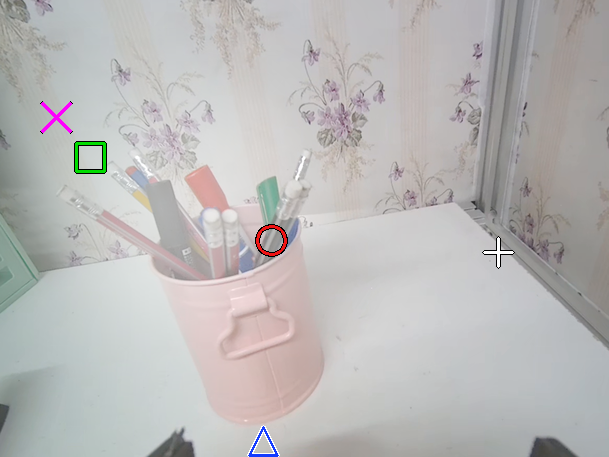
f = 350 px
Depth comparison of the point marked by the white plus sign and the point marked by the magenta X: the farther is the point marked by the magenta X.
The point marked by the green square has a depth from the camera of 0.465 m.
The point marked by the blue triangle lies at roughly 0.226 m from the camera.
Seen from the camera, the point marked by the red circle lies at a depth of 0.185 m.
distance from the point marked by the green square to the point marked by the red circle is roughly 0.374 m
